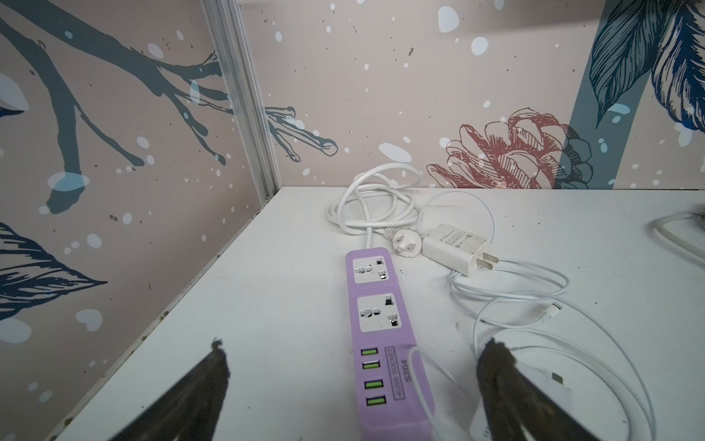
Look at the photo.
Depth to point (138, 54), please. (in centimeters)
Depth: 29.7 centimeters.

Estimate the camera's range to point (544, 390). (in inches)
Close to 6.3 inches.

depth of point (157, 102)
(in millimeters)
Somewhere near 322 millimeters.

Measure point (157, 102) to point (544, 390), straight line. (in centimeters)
That's roughly 47.4 centimeters.

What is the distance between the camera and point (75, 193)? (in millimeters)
Depth: 247 millimeters.

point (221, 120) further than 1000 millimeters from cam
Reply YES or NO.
NO

